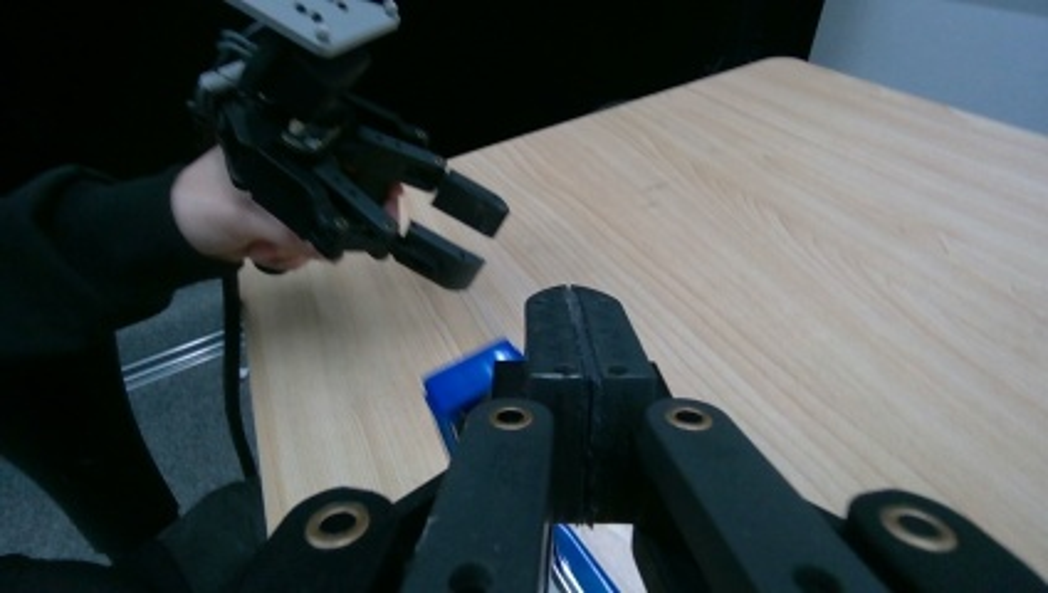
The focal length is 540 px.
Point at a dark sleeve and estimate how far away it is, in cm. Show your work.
Position in the image: (100, 258)
Edge pixels: (54, 172), (124, 325)
Apparent span = sqrt((124 - 54)**2 + (325 - 172)**2) = 168 px
Actual span ~ 8.8 cm
Depth = focal length * actual span / apparent span = 540 * 8.8 / 168 = 28.3 cm
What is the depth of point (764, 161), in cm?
43.4
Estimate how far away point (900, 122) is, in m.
0.46
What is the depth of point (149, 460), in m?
0.42
